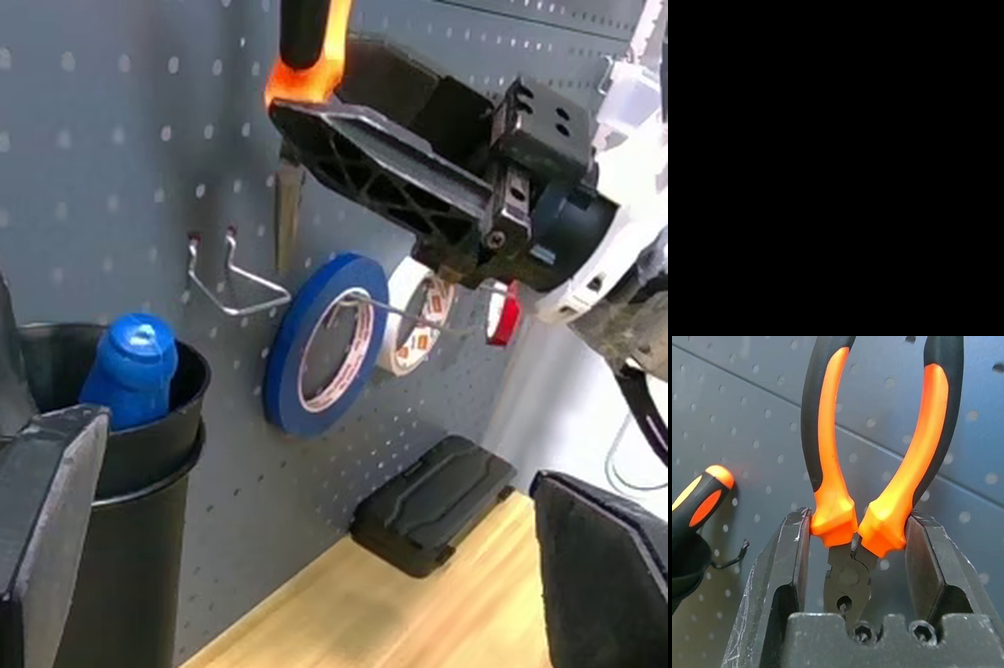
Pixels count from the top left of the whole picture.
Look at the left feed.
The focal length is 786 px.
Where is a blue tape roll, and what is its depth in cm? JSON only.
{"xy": [326, 344], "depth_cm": 47.8}
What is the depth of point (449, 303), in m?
0.586
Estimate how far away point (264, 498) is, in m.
0.497
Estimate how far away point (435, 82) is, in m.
0.300
